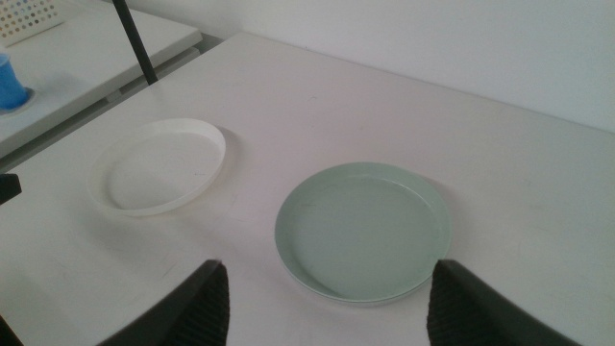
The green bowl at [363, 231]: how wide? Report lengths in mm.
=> It measures about 184mm.
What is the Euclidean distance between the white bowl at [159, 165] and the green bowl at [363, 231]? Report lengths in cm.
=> 31.3cm or so.
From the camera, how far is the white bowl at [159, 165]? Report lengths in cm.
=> Its depth is about 61.4cm.
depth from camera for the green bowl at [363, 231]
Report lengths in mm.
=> I'd estimate 475mm.
